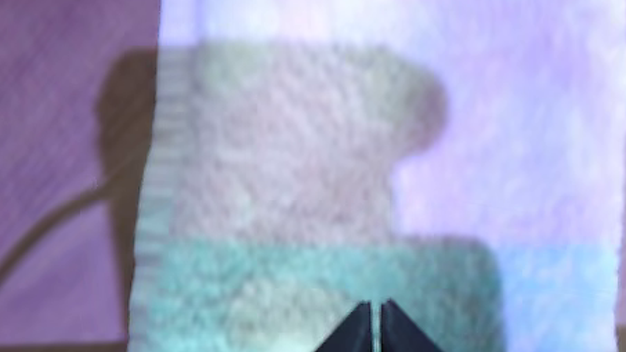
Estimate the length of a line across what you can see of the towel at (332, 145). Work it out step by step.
Actual size ~ 12.8 cm
Endpoints: (151, 145), (625, 145)
Size in the image = 625 - 151 = 474 px
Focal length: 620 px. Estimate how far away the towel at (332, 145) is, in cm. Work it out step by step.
Distance = focal length * actual size / size in the image = 620 * 12.8 / 474 = 16.7 cm
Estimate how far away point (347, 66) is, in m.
0.16
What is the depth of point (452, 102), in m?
0.16
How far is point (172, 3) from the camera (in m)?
0.18
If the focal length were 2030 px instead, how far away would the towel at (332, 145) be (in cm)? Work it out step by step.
Distance = focal length * actual size / size in the image = 2030 * 12.8 / 474 = 54.8 cm
